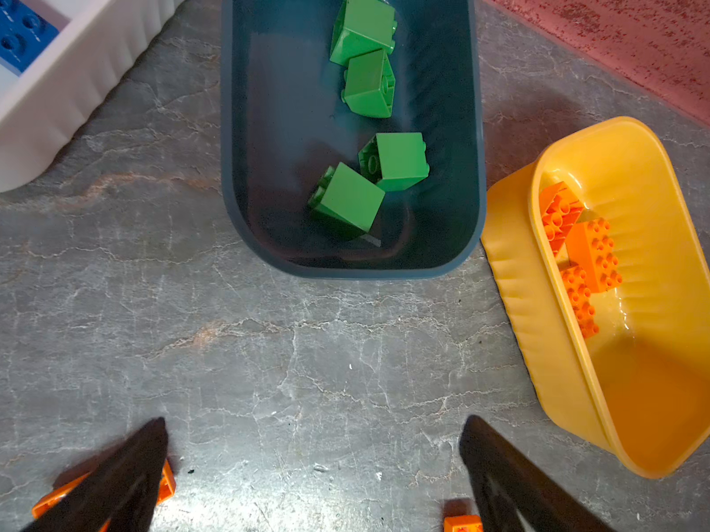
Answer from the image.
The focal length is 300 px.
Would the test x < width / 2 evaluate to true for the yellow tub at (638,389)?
no
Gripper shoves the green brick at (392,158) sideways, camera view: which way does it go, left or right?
right
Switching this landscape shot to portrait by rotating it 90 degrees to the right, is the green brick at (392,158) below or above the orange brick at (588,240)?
above
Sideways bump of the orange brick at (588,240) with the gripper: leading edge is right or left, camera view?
right
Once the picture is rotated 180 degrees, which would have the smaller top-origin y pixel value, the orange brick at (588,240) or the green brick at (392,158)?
the orange brick
